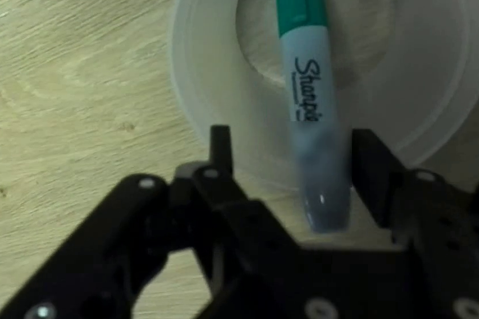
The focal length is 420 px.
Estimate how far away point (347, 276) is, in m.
0.087
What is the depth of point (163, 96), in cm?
26.2
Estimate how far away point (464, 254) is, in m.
0.085
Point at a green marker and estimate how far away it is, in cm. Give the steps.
Position in the image: (305, 55)
Endpoints: (286, 89), (333, 83)
Span in pixels = sqrt((333 - 286)^2 + (89 - 83)^2) = 47 px
Real span ≈ 2.0 cm
Distance = focal length * real span / span in pixels = 420 * 2.0 / 47 = 17.9 cm
